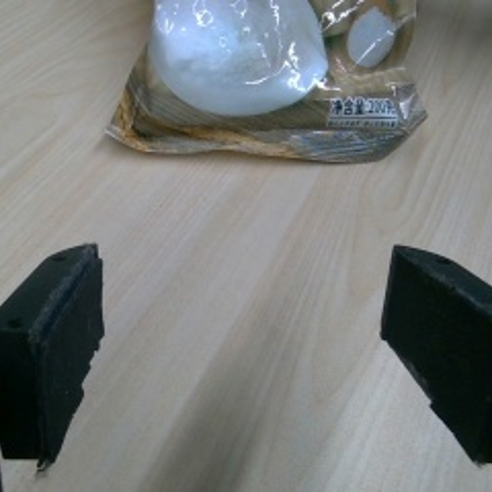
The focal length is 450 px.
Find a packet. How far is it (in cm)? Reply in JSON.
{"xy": [281, 70], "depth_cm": 19.5}
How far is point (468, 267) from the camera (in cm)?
18.5
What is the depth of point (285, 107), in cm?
19.9
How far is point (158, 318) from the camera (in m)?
0.165
